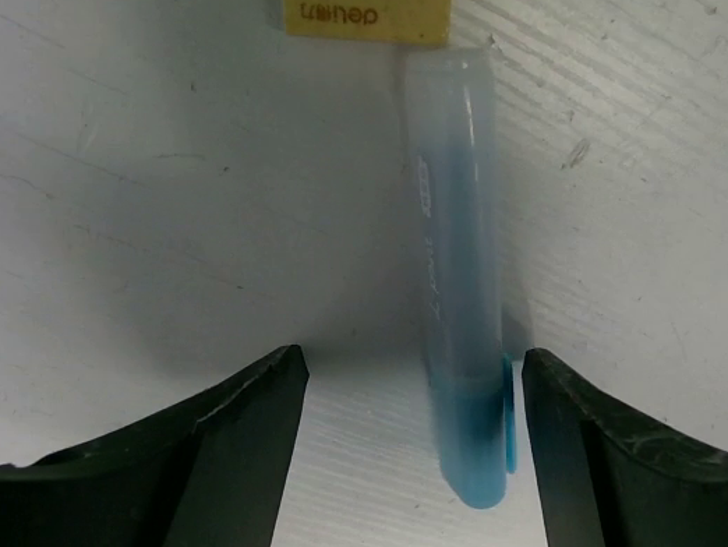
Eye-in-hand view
The sideways correction needed to align the end effector with the blue highlighter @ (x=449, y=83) is 0.9cm to the right.
Moving straight along its axis, the tool tip reaches the level of the blue highlighter after 3.2cm.
